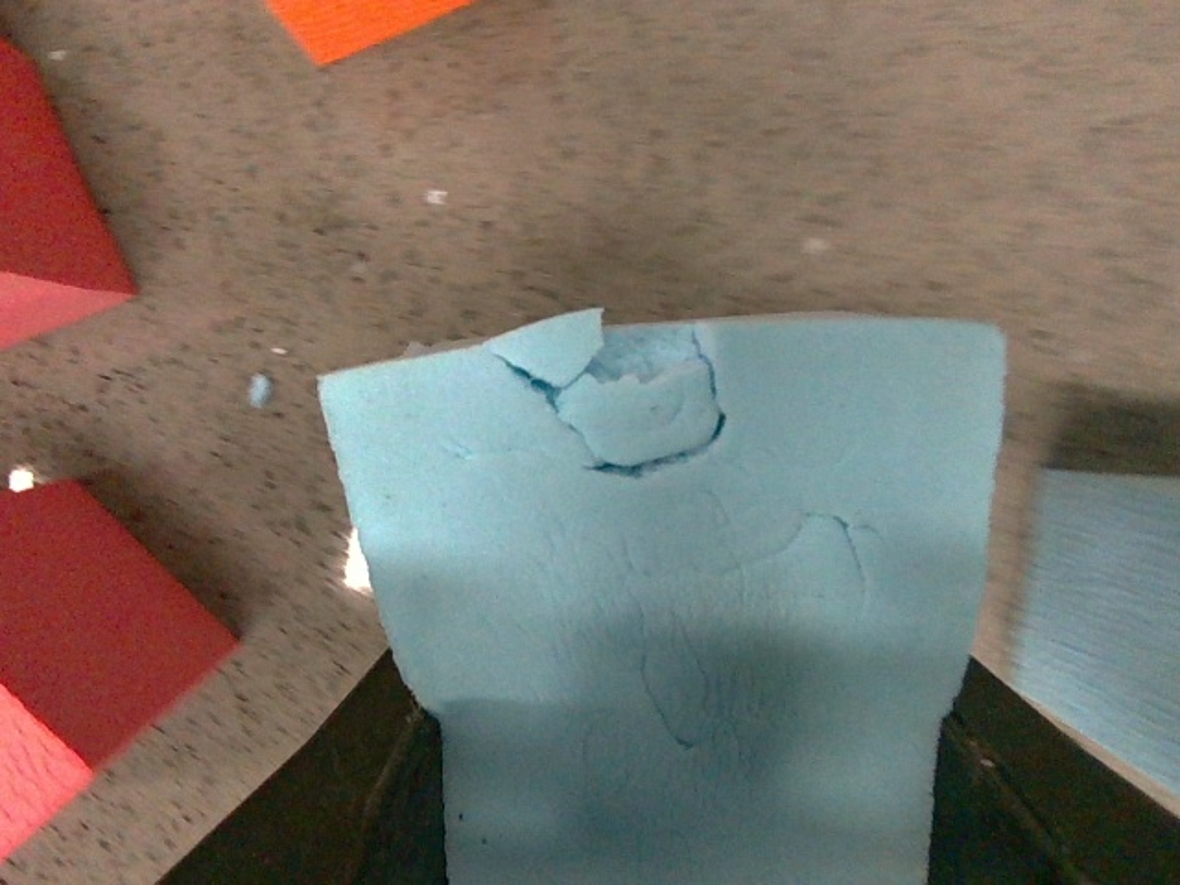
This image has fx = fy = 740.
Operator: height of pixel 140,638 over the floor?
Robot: 2.3 centimeters
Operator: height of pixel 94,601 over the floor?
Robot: 2.6 centimeters
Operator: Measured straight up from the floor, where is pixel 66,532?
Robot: 1.6 centimeters
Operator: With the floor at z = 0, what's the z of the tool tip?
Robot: 6.8 centimeters
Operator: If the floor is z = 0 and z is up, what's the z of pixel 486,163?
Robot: 0.0 centimeters
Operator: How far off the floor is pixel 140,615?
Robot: 1.8 centimeters
